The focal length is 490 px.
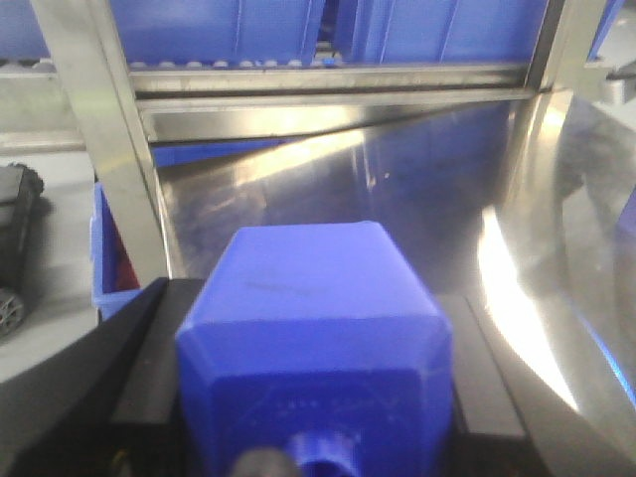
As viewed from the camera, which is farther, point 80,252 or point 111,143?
point 80,252

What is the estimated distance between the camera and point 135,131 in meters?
0.543

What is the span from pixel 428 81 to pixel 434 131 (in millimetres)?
93

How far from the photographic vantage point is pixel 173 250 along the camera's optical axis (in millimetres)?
478

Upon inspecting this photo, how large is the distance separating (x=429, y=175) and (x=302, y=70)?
21.3cm

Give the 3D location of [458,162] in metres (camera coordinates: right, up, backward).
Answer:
(0.186, 0.065, -0.596)

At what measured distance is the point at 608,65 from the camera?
2.558 ft

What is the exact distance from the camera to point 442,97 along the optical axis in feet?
2.297

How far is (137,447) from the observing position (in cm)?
7.3

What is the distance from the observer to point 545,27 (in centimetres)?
67.7

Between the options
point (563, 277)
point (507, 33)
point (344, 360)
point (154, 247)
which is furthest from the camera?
point (507, 33)

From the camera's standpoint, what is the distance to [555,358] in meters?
0.387

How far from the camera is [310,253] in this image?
11.1cm

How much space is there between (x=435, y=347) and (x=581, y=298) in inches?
16.91

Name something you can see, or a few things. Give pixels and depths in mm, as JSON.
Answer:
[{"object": "upright post", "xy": [94, 148], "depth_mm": 537}, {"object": "shelf rail", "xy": [328, 83], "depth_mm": 651}]

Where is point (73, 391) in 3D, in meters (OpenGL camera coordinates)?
(-0.033, -0.025, -0.071)
